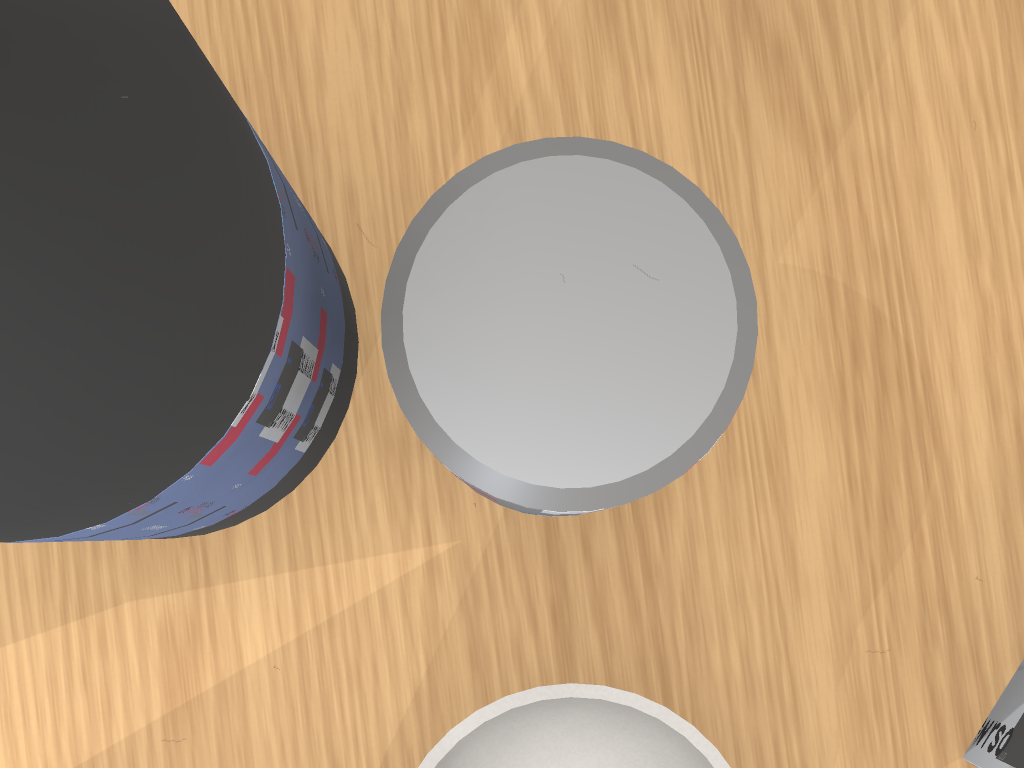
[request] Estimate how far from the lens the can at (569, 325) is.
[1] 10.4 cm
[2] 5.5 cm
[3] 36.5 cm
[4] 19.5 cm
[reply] 3
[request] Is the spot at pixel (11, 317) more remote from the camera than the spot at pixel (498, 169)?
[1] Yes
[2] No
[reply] 2
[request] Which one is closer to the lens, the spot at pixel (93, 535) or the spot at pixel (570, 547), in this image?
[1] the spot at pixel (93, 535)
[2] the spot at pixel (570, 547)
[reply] 1
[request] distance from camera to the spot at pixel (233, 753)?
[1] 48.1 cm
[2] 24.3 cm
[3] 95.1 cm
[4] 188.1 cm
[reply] 1
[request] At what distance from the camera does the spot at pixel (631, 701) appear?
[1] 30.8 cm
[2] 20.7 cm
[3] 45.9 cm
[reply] 3
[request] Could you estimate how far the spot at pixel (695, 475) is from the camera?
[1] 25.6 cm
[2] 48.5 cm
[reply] 2
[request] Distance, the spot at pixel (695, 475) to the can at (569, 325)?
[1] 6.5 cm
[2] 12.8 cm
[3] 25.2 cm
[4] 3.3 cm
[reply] 2
